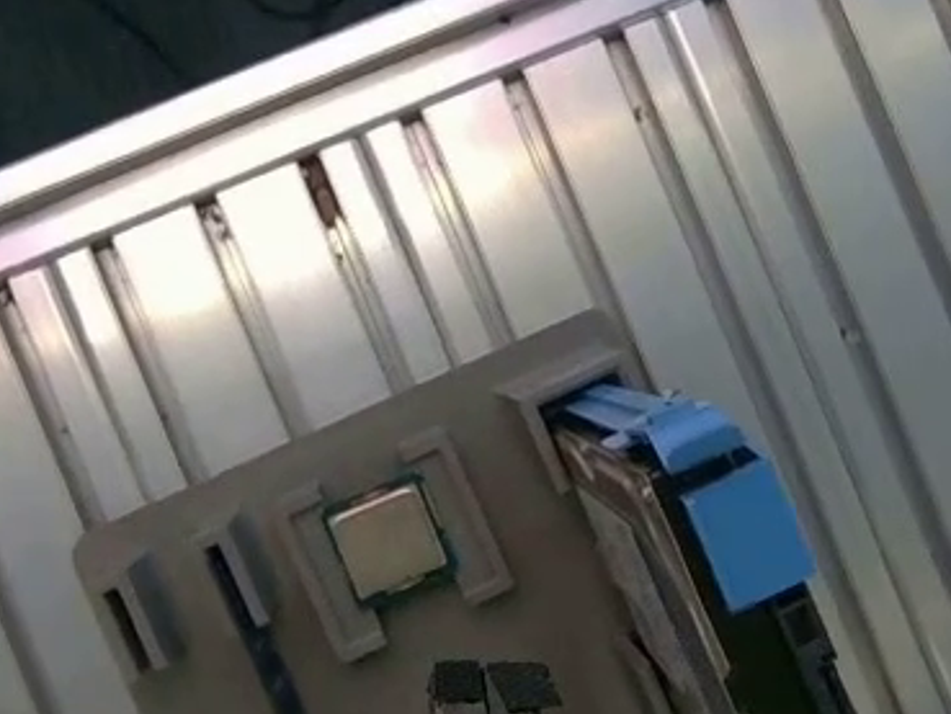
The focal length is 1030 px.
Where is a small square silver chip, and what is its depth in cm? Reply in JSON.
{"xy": [387, 542], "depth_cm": 34.5}
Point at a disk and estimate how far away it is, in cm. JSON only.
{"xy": [707, 514], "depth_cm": 20.9}
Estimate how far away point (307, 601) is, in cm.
35.5
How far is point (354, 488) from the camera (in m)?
0.353
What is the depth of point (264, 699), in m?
0.355
